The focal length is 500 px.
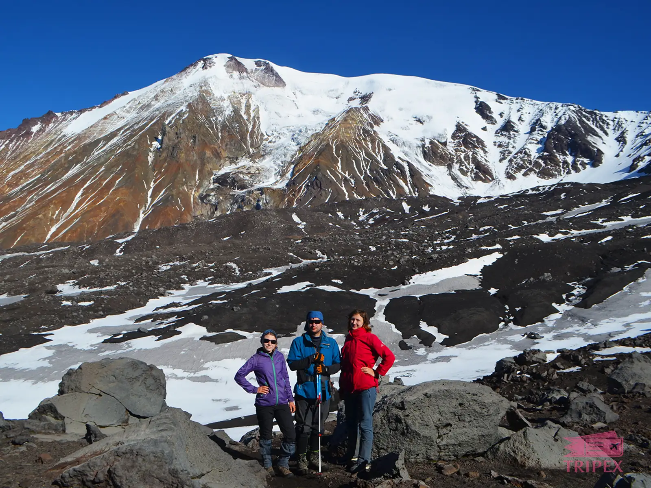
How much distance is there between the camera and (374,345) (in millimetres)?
7664

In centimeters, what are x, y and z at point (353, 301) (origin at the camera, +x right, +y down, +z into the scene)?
(200, 410, 3594)

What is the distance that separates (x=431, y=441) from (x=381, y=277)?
3287 cm

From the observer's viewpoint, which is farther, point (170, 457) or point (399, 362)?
point (399, 362)

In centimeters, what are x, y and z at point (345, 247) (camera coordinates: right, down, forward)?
(238, 46, 5912)

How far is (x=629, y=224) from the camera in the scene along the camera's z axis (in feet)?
191

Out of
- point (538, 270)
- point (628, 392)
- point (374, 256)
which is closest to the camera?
point (628, 392)

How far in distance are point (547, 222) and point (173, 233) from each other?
55010 mm

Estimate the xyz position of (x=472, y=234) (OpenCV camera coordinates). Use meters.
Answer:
(18.23, -1.18, 61.88)

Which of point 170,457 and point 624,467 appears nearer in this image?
point 170,457

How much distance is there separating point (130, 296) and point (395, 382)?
3231cm

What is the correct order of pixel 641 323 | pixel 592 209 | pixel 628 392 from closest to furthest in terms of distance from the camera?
pixel 628 392, pixel 641 323, pixel 592 209

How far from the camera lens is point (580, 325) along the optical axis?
98.0 feet

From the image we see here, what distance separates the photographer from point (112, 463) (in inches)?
252

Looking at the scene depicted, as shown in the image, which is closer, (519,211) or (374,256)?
(374,256)

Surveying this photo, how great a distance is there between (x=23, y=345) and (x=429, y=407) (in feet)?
98.2

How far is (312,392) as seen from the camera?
802 cm

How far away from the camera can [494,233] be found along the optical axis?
60250 millimetres

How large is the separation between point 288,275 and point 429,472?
37.4 meters

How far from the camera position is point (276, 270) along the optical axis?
5241 centimetres

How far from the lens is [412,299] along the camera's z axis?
35281mm

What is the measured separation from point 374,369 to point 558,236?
5411cm

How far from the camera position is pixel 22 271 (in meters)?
59.9
